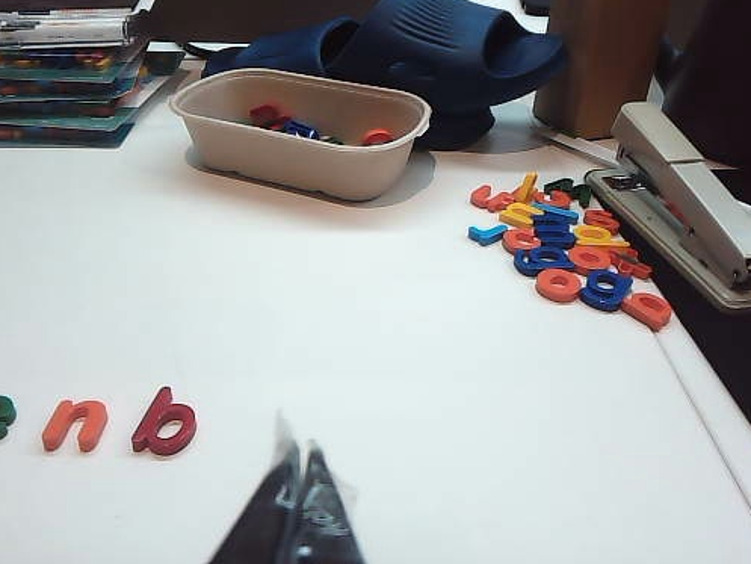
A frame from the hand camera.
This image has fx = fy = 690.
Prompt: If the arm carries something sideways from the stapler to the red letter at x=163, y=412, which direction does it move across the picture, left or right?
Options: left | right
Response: left

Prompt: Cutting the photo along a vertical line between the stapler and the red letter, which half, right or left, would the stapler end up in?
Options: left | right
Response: right

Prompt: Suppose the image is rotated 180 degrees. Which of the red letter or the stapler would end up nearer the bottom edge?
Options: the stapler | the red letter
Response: the stapler

